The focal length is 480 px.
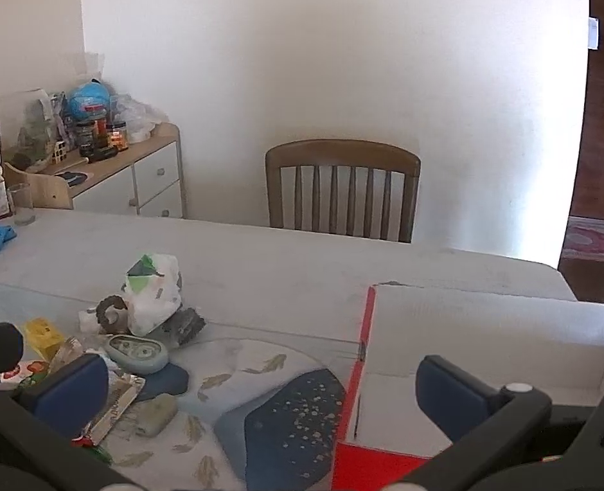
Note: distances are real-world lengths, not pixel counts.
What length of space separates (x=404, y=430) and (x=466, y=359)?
0.339 ft

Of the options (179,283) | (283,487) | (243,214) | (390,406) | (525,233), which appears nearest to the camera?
(283,487)

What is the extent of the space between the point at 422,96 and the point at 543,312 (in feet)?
3.390

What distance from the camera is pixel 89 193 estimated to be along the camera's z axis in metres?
1.053

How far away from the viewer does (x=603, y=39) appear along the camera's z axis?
7.745 ft

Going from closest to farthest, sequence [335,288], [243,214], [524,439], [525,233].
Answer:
[524,439] → [335,288] → [525,233] → [243,214]

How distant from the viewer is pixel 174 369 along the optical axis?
50.3cm

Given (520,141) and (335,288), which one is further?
(520,141)

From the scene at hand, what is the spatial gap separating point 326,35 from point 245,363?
109.3 cm

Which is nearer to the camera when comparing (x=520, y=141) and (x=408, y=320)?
(x=408, y=320)

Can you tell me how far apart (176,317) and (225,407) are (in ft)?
0.462

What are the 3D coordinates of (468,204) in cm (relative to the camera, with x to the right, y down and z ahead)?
(52.2, -12.7, 143.1)

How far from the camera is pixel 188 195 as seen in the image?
1.602 meters

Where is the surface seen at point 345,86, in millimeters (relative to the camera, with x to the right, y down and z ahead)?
(132, -469, 1360)

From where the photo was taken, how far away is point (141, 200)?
130.5cm

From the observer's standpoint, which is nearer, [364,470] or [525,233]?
[364,470]

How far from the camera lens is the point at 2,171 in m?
0.883

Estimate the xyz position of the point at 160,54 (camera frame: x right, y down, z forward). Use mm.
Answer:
(-451, -621, 1418)

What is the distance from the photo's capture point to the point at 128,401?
1.455ft

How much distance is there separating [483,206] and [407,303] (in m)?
1.085

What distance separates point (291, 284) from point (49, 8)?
4.096 feet

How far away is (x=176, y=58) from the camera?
55.73 inches

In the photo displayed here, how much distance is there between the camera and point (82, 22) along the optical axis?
1408mm
